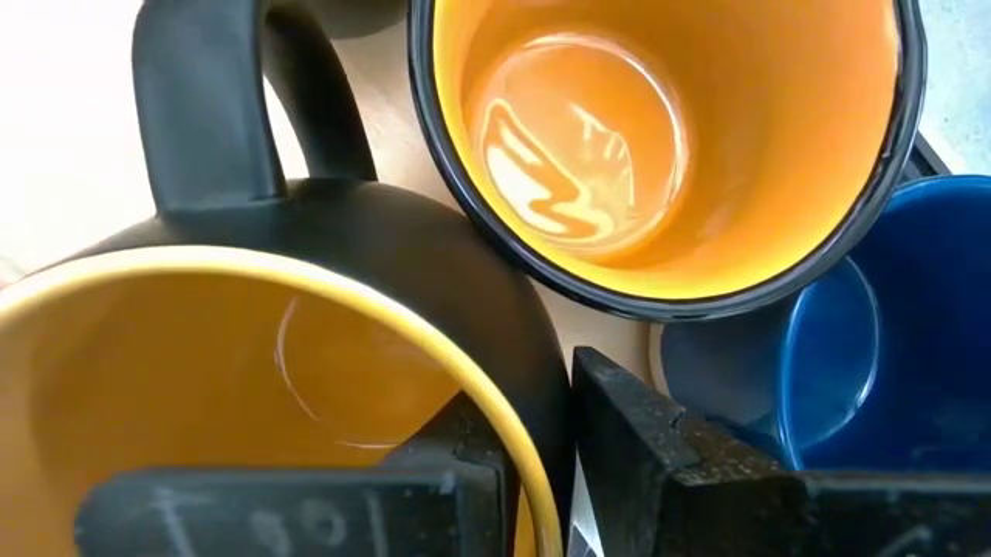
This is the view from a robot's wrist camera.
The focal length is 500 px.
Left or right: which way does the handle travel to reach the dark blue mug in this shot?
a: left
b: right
b
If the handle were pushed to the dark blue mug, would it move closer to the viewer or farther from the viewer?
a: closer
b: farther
b
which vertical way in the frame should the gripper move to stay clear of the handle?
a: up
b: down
b
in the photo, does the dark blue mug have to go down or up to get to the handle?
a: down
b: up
b
